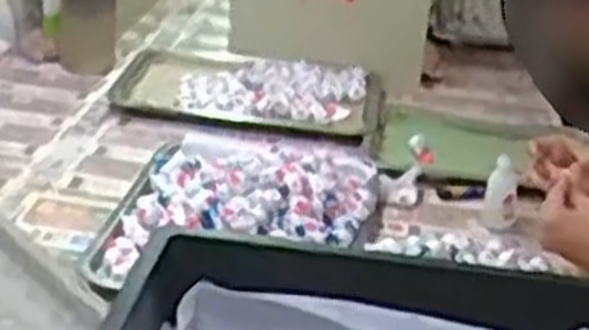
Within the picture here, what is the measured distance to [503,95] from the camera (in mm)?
1607

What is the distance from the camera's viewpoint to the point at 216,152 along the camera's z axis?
50.31 inches

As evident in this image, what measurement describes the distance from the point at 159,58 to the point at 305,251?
664 millimetres

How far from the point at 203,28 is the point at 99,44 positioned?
0.815 ft

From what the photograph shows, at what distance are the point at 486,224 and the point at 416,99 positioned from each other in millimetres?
400

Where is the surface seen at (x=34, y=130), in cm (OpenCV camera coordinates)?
(-31.5, -4.3, 138.5)

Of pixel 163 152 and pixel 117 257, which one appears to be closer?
pixel 117 257

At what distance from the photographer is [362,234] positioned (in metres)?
1.155

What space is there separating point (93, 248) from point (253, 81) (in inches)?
19.30

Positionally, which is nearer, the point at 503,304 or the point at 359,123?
the point at 503,304

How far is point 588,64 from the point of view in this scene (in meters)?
1.245

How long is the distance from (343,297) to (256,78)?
602mm

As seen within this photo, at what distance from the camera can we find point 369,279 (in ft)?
3.290

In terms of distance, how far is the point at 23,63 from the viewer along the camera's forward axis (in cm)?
156.4

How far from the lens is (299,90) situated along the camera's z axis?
1519 millimetres

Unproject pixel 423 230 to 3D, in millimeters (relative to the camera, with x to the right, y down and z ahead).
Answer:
(138, 70, 1216)

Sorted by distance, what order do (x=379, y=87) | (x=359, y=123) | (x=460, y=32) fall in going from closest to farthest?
(x=359, y=123), (x=379, y=87), (x=460, y=32)

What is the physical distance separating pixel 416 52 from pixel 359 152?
0.996ft

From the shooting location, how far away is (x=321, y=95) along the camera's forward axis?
151.9 cm

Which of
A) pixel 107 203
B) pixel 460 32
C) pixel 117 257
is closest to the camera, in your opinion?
pixel 117 257

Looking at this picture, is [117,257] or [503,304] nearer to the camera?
[503,304]

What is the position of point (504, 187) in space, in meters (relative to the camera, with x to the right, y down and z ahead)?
(0.231, 0.025, 1.249)

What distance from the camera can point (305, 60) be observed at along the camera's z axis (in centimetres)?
162.1
